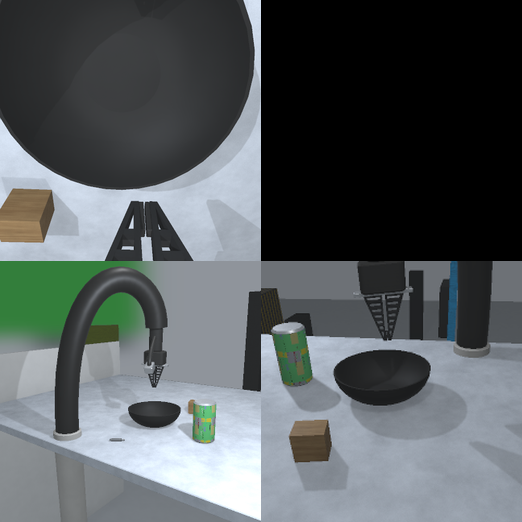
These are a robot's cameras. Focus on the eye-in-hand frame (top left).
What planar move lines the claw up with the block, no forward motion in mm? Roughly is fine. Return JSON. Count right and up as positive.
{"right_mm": -125, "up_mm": -112}
